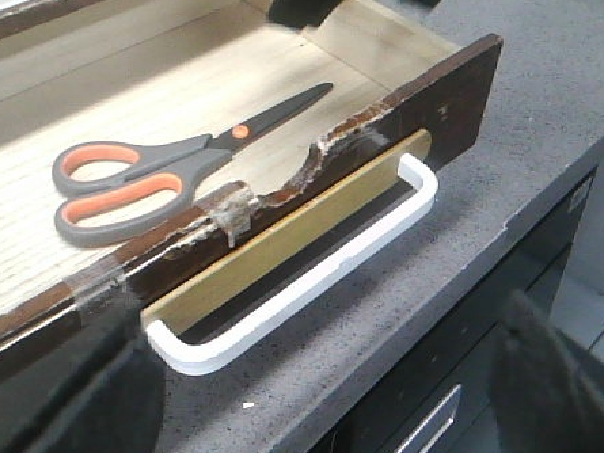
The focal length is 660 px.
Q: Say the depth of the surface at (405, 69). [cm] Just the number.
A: 42.0
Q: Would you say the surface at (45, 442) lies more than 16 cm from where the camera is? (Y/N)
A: N
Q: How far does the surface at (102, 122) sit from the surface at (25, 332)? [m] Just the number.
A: 0.216
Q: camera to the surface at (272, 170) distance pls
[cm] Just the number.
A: 39.1
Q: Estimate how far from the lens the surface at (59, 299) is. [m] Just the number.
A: 0.245
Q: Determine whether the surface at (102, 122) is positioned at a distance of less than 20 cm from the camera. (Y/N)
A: N
